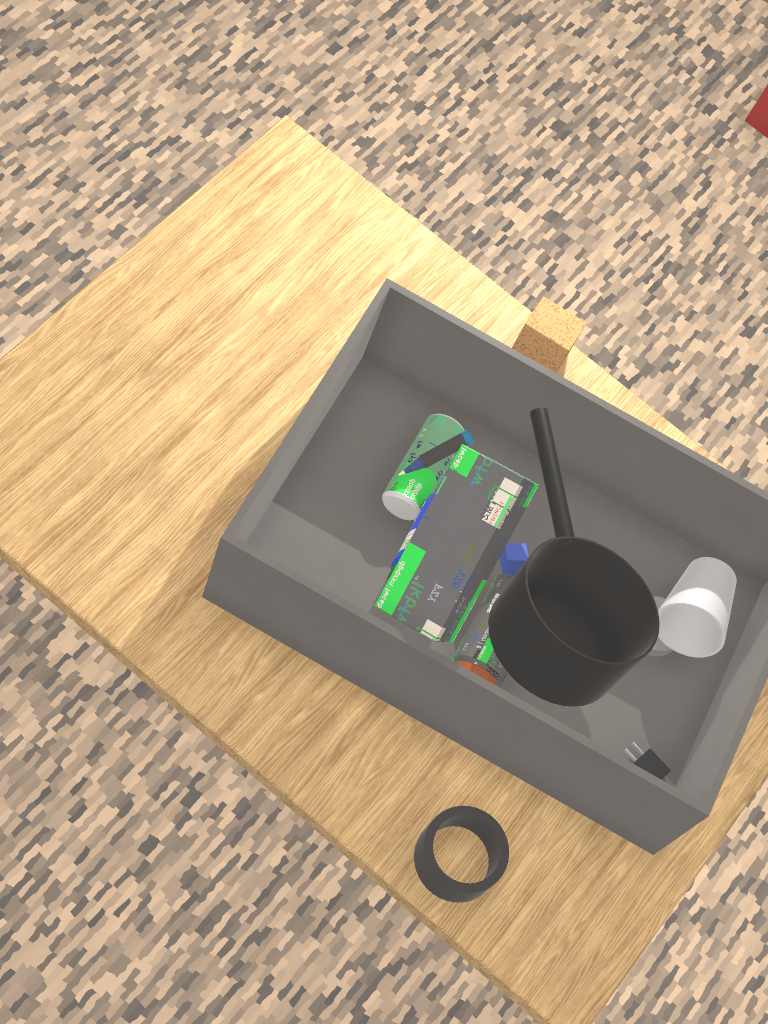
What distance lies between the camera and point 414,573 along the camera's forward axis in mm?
1875

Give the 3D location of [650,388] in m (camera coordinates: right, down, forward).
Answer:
(0.492, -0.228, 3.175)

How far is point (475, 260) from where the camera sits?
3214 millimetres

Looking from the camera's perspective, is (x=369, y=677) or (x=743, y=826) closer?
(x=369, y=677)

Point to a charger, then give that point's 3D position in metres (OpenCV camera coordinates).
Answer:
[649, 762], at (0.309, 0.292, 2.006)

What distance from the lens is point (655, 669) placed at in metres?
2.081

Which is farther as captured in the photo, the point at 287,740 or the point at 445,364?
the point at 445,364

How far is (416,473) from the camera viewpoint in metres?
2.065

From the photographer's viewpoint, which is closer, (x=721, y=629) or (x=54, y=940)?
(x=721, y=629)

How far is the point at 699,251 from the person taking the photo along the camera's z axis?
3336 millimetres

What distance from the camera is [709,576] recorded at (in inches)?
80.83

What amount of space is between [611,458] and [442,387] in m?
0.229

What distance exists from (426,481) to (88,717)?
881 mm

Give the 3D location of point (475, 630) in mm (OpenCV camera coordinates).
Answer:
(106, 137, 1993)

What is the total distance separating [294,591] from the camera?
1.870m

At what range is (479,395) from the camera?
6.968 feet

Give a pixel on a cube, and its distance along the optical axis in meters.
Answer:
(513,557), 2.012 meters

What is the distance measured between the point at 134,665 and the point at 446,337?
1.755 ft

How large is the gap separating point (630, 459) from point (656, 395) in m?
1.119
